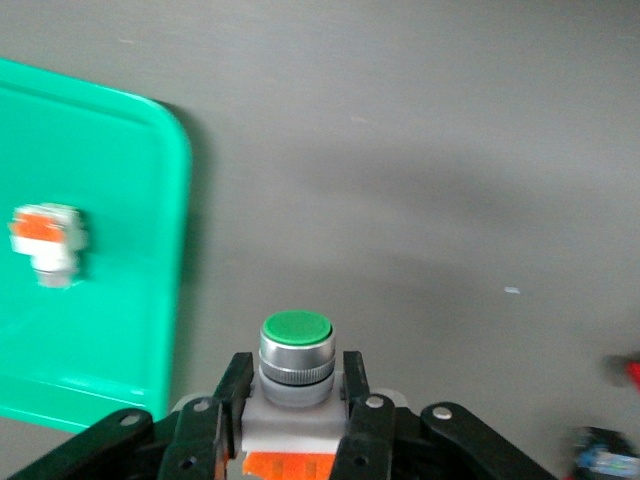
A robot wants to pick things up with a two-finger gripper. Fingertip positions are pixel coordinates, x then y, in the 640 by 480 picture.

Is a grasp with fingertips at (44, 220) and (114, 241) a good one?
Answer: No

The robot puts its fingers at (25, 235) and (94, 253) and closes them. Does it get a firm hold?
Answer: Yes

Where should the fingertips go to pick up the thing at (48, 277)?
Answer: [[23, 192], [94, 283]]

